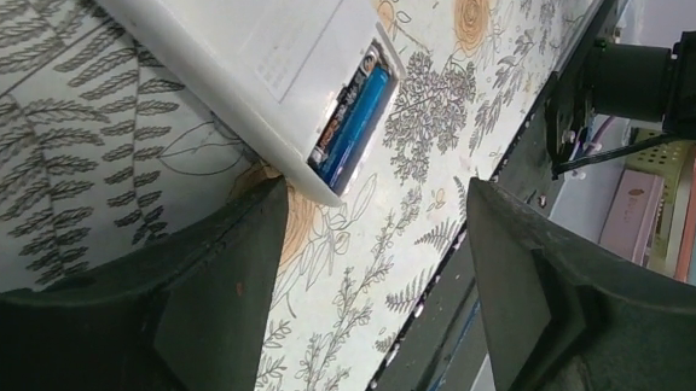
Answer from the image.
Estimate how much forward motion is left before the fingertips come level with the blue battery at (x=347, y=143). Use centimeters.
1.3 centimetres
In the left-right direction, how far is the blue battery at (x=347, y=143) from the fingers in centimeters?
Left 0.8 centimetres
